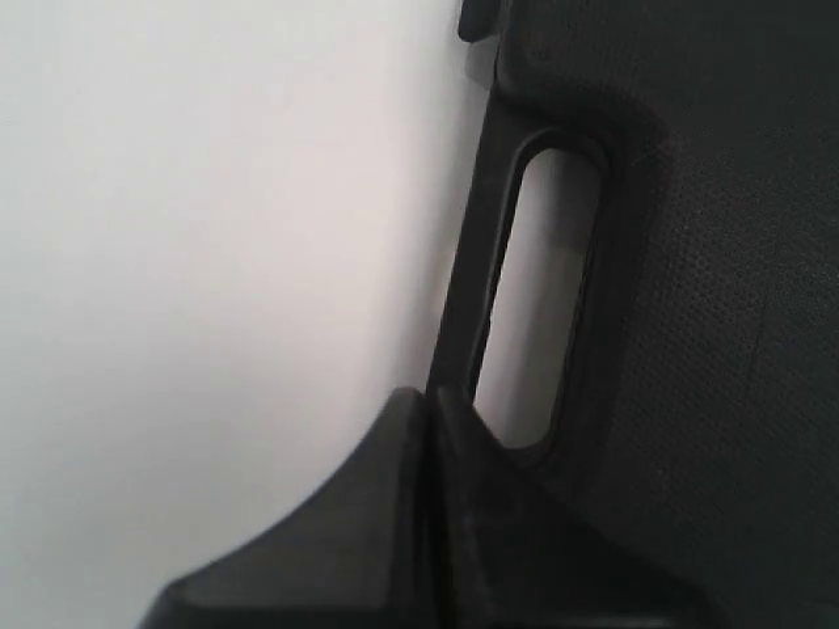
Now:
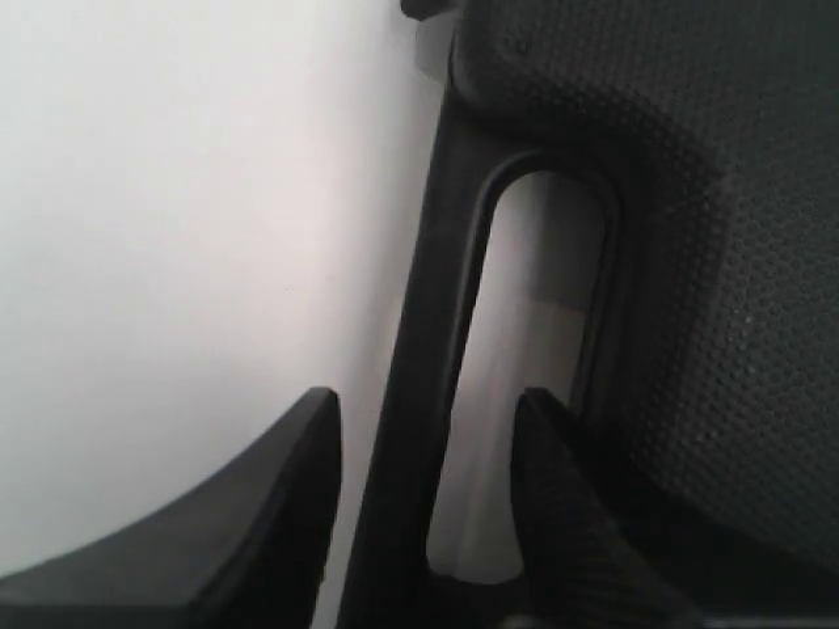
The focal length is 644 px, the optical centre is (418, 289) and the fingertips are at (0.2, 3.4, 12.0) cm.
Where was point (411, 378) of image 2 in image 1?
[465, 278]
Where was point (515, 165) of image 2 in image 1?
[539, 137]
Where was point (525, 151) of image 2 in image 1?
[545, 127]
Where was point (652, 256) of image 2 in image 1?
[627, 191]
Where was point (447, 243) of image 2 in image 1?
[491, 188]
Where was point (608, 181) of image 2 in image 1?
[601, 146]
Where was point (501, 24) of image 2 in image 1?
[529, 42]
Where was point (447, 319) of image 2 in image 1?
[491, 241]
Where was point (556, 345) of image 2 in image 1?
[567, 278]
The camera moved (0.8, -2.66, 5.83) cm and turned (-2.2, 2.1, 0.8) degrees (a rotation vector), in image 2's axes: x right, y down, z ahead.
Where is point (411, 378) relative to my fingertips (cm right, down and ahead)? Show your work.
In image 1: (465, 278)
Lens distortion: small
Without the rotation = (465, 278) rotated by (2.2, -2.1, -0.8) degrees = (441, 253)
Disparity in y = 253 - 378 = -125 px
Pixels from centre = 253 - 289 = -36 px
Depth = (focal length * move down - pixels from centre * move ahead) / disparity = (644 * (-2.66) - (-36) * 5.83) / (-125) = (-1713.04 - (-209.88)) / (-125) = -1503.16 / (-125) = 12.0 cm
Right of the camera = (x - centre x) * depth / focal length = (411 - 418) * 12.0 / 644 = -0.1 cm
Down from the camera = (y - centre y) * depth / focal length = (378 - 289) * 12.0 / 644 = 1.7 cm
From the fingertips = (right, down, depth) - fingertips = (-0.1, 1.7, 12.0) - (0.2, 3.4, 12.0) = (-0.3, -1.7, 0.0) cm
Between the fingers? maybe
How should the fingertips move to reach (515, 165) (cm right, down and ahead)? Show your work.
In image 1: (539, 137)
Lens distortion: small
Without the rotation = (539, 137) rotated by (2.2, -2.1, -0.8) degrees = (513, 110)
Disparity in y = 110 - 165 = -55 px
Pixels from centre = 110 - 289 = -179 px
Depth = (focal length * move down - pixels from centre * move ahead) / disparity = (644 * (-2.66) - (-179) * 5.83) / (-55) = (-1713.04 - (-1043.57)) / (-55) = -669.47 / (-55) = 12.2 cm
Right of the camera = (x - centre x) * depth / focal length = (515 - 418) * 12.2 / 644 = 1.8 cm
Down from the camera = (y - centre y) * depth / focal length = (165 - 289) * 12.2 / 644 = -2.3 cm
From the fingertips = (right, down, depth) - fingertips = (1.8, -2.3, 12.2) - (0.2, 3.4, 12.0) = (1.6, -5.7, 0.2) cm
Between the fingers? no
